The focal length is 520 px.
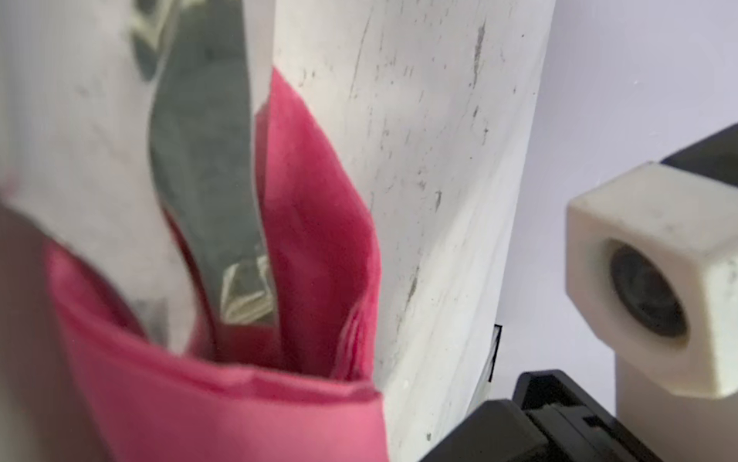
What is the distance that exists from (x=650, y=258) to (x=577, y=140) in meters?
0.581

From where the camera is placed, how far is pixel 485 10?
0.812 feet

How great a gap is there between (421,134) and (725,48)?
1.704 feet

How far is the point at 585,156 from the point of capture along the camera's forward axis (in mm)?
638

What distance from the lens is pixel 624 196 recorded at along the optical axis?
0.107 metres

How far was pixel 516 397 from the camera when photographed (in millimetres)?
172

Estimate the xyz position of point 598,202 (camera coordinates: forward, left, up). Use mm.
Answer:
(109, -43, 5)

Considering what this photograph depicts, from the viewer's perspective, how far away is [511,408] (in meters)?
0.157

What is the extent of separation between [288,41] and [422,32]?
8.4cm

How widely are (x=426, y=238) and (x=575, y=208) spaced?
0.122 metres

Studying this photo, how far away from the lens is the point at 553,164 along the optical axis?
2.148 feet

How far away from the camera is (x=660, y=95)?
1.968 feet

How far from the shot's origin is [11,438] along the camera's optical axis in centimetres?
5.6

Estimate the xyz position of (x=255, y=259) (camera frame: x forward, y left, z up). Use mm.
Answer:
(80, 18, -4)

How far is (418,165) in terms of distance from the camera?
0.642ft

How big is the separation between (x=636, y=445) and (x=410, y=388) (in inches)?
5.07

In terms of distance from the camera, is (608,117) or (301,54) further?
(608,117)

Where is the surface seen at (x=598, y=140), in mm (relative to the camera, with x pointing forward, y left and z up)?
(630, -249, 95)

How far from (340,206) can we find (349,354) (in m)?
0.023
